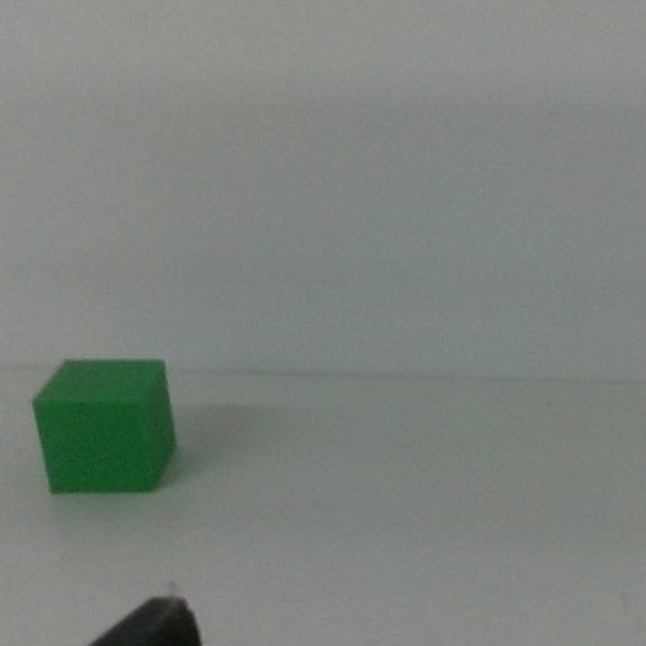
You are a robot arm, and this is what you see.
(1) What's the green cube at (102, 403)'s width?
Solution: Width-wise, the green cube at (102, 403) comes in at 6.3 centimetres.
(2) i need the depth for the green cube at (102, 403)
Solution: The depth at the green cube at (102, 403) is 50.2 centimetres.
